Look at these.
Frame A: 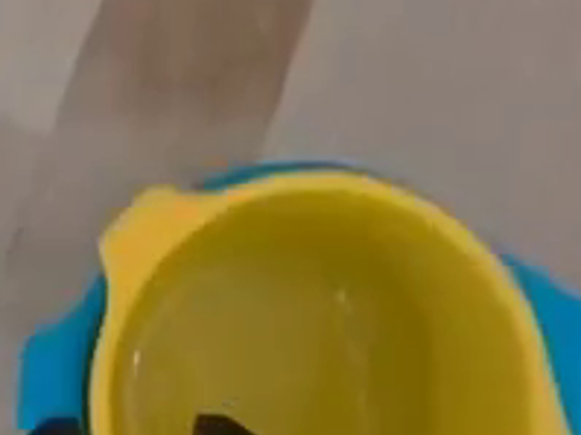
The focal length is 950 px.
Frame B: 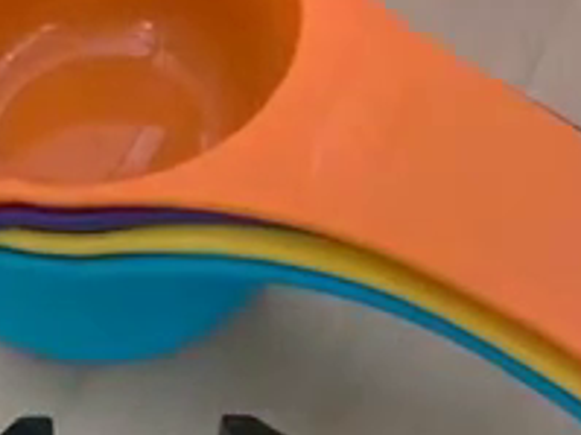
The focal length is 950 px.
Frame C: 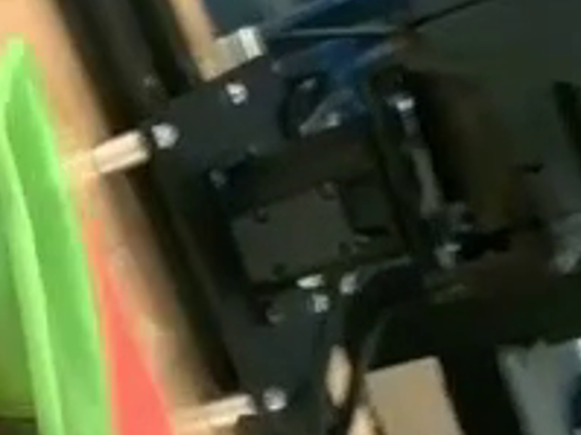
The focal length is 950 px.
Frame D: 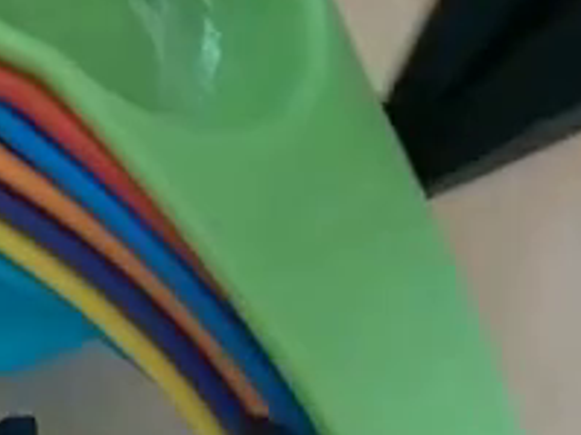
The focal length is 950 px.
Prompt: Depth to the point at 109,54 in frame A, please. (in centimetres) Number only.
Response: 22.3

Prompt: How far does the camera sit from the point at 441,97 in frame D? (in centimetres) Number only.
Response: 15.6

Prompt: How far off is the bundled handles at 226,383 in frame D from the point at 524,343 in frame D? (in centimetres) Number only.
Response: 16.0

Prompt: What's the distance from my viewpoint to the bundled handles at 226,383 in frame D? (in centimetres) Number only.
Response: 11.4

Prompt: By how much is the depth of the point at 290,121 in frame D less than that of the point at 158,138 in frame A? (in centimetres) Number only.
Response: 9.7

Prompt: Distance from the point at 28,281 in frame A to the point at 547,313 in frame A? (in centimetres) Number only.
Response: 10.6

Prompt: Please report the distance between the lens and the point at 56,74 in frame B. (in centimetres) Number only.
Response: 18.7

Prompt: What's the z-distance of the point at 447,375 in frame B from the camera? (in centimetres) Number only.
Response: 19.4

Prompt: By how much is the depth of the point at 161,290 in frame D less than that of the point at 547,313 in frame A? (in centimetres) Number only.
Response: 7.8

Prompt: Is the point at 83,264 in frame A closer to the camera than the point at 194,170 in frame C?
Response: yes

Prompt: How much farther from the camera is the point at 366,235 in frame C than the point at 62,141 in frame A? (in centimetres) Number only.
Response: 13.9

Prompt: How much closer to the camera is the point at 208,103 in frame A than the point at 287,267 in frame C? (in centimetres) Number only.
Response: 14.0

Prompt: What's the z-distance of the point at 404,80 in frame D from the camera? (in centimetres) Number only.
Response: 15.8

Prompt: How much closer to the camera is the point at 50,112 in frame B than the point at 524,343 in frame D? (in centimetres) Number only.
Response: 7.5

